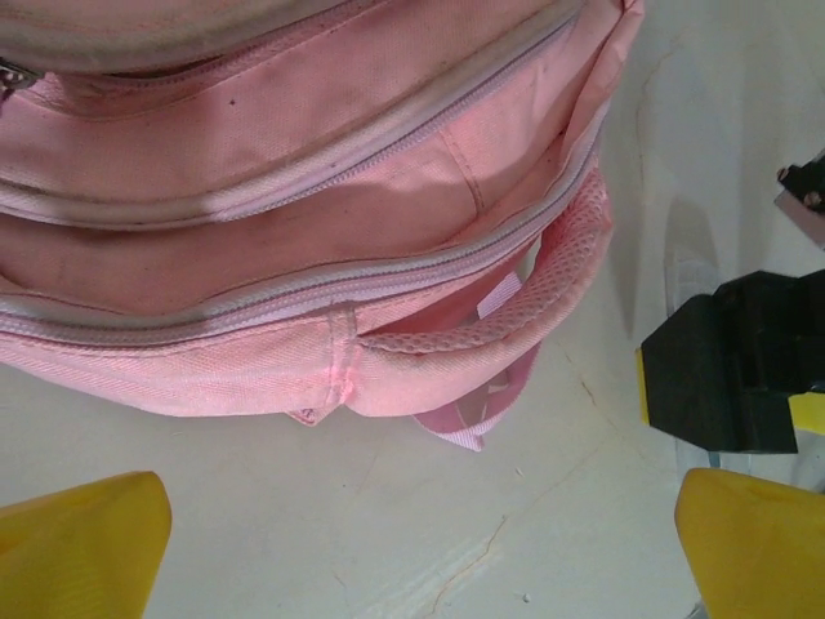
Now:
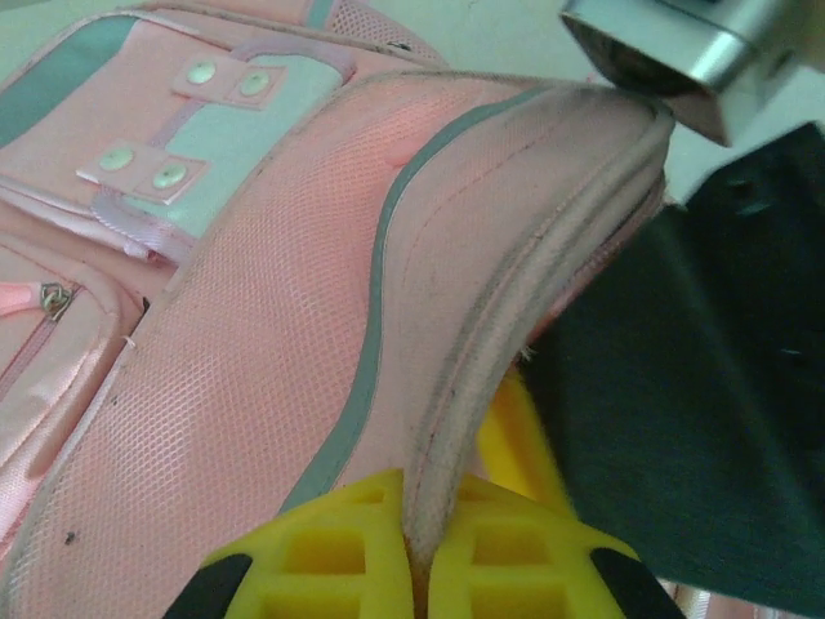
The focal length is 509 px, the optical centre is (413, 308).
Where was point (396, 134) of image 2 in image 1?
out of view
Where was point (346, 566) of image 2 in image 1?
on the gripper
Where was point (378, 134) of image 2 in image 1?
out of view
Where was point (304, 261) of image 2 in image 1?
out of view
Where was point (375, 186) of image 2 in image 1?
out of view
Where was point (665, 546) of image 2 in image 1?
on the gripper
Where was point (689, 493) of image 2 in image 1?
on the gripper
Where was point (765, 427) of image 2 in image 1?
on the gripper
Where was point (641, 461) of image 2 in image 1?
on the gripper
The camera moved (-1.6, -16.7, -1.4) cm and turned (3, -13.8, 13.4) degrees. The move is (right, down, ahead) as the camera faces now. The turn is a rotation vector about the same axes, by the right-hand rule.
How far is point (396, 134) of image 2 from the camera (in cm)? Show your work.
Match in image 1: out of view, so can't triangulate
Depth ≈ 16.9 cm
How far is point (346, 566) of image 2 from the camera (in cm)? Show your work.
Match in image 1: it moves with the camera, so can't triangulate
Depth ≈ 6.9 cm
